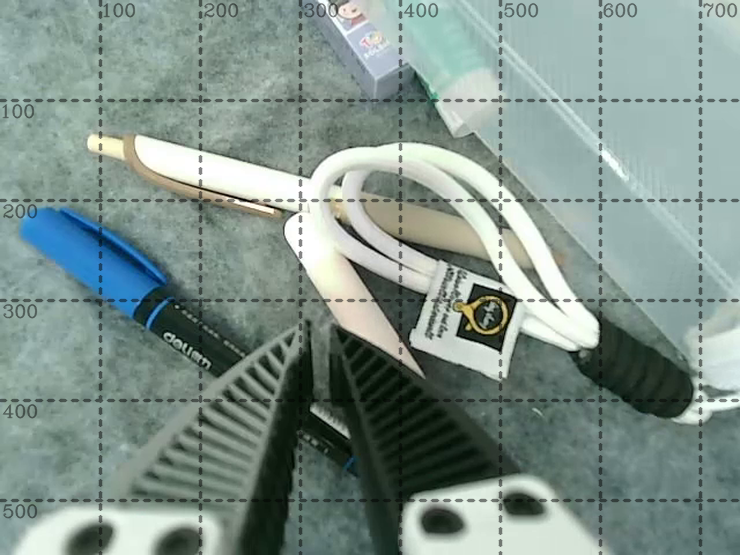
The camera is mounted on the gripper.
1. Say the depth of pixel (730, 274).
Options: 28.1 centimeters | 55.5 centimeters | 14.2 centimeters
14.2 centimeters
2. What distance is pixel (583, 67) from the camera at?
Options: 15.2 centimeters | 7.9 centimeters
15.2 centimeters
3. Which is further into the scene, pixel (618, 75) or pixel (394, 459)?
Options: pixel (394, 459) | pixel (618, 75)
pixel (618, 75)
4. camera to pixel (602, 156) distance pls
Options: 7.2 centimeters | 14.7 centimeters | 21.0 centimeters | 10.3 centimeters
14.7 centimeters
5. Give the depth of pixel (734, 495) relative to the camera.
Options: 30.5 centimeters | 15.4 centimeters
15.4 centimeters
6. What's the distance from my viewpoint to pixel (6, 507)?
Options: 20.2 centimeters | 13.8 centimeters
13.8 centimeters
